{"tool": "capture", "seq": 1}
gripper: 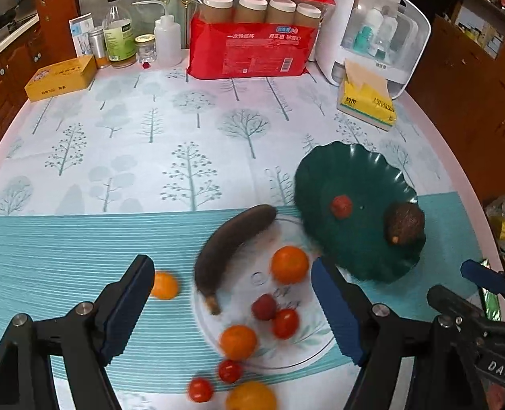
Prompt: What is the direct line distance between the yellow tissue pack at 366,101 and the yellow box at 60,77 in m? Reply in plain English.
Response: Taking depth into account, the yellow tissue pack at 366,101 and the yellow box at 60,77 are 0.693 meters apart.

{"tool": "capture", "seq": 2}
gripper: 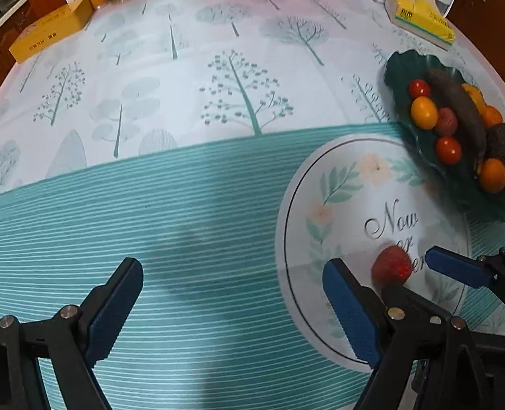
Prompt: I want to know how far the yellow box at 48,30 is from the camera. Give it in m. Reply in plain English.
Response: By my estimate, the yellow box at 48,30 is 0.253 meters from the camera.

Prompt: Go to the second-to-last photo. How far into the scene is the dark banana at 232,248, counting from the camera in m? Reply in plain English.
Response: The distance from the camera to the dark banana at 232,248 comes out to 0.281 meters.

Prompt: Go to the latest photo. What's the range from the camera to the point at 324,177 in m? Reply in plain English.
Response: The point at 324,177 sits 0.192 meters from the camera.

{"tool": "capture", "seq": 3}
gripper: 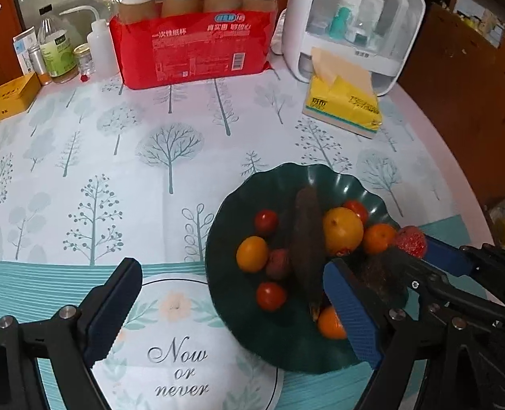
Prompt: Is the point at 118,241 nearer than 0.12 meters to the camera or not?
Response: No

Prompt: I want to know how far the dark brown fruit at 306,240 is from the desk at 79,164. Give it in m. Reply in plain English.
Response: A straight line from the dark brown fruit at 306,240 to the desk at 79,164 would be 0.322 meters long.

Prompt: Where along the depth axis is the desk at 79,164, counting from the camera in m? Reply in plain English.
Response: The camera sees the desk at 79,164 at a depth of 0.292 meters.

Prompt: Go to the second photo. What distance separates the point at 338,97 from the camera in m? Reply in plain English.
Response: The point at 338,97 lies at roughly 0.225 meters from the camera.

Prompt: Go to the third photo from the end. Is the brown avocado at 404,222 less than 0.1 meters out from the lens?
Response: No

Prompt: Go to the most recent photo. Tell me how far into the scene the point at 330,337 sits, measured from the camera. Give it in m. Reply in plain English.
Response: The picture puts the point at 330,337 at a depth of 0.212 meters.

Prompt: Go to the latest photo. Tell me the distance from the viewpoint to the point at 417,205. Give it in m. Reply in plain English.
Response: The point at 417,205 is at a depth of 0.340 meters.

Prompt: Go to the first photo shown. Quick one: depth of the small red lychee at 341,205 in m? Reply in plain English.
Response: The small red lychee at 341,205 has a depth from the camera of 0.328 meters.

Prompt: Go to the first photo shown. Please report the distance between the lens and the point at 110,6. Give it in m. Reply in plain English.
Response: The point at 110,6 has a depth from the camera of 0.352 meters.

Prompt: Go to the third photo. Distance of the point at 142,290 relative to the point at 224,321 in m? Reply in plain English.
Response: The point at 224,321 and the point at 142,290 are 0.094 meters apart.

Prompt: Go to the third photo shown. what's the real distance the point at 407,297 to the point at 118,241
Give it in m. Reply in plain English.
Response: Taking depth into account, the point at 407,297 and the point at 118,241 are 0.340 meters apart.

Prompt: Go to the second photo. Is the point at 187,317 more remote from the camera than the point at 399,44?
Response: No

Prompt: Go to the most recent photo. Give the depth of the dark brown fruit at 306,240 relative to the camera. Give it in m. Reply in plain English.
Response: From where the picture was taken, the dark brown fruit at 306,240 is about 0.227 meters away.

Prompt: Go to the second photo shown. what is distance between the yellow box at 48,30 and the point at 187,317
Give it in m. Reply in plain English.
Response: Measured in 3D, the distance from the yellow box at 48,30 to the point at 187,317 is 0.537 meters.

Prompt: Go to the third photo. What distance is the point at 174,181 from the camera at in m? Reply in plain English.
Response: The distance from the camera to the point at 174,181 comes out to 0.301 meters.

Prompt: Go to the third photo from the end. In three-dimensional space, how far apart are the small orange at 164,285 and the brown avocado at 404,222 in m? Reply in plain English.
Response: The 3D distance between the small orange at 164,285 and the brown avocado at 404,222 comes to 0.324 meters.

